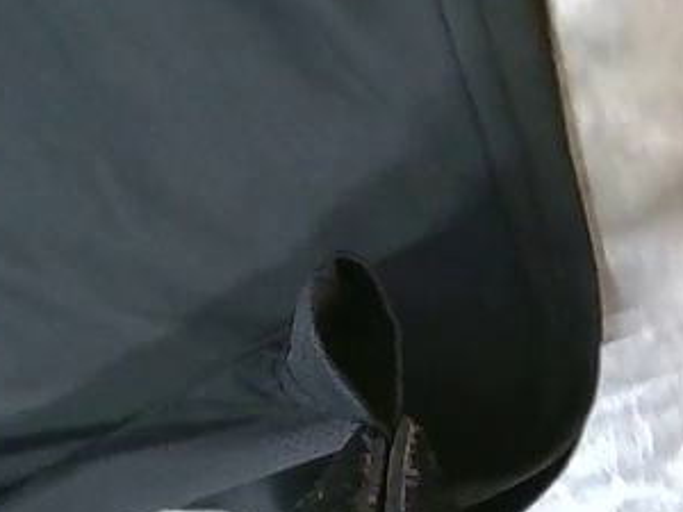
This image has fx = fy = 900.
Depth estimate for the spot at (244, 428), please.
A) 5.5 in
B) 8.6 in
B
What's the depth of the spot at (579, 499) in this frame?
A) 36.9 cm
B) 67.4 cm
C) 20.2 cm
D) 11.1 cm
C
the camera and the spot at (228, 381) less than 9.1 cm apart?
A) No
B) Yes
A
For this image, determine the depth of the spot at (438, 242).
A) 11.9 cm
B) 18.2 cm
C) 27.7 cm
B
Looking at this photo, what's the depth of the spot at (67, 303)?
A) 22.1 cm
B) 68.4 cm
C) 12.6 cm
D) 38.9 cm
A
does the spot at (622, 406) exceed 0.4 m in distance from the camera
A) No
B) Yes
A
